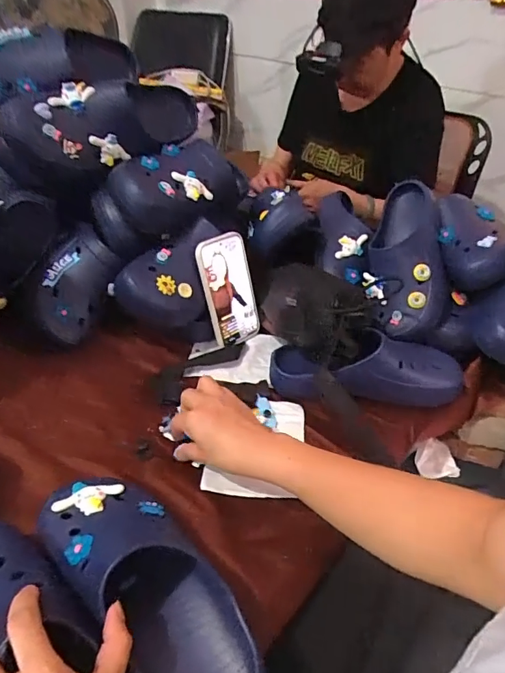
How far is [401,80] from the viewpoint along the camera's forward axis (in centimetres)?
110.1

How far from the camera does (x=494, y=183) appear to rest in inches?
65.01

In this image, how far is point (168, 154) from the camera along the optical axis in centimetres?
67.6

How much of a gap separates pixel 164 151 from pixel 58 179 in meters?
0.157

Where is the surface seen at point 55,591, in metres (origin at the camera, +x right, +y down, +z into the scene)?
(-0.159, 0.205, 0.364)

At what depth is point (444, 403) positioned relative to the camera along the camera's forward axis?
2.055 ft

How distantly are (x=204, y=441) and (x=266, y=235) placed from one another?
0.361 m

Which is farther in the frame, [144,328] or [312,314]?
[144,328]

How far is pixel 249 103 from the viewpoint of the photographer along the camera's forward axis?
85.73 inches

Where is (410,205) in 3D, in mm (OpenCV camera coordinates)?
(257, -214, 736)

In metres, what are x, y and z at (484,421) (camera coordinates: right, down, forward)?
(0.357, 0.131, 0.696)

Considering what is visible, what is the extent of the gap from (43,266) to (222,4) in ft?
6.895

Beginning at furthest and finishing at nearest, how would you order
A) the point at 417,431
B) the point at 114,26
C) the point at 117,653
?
1. the point at 114,26
2. the point at 417,431
3. the point at 117,653

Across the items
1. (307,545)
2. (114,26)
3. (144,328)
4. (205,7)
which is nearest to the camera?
(307,545)

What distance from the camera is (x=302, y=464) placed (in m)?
0.444

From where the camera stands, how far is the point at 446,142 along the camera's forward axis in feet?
4.476

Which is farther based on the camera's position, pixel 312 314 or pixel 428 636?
pixel 312 314

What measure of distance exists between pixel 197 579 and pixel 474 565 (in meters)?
0.238

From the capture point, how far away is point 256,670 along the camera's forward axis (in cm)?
35.3

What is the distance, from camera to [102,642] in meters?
0.328

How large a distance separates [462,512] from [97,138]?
619 millimetres

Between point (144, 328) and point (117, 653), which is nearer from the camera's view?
point (117, 653)

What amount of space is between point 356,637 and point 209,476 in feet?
0.721
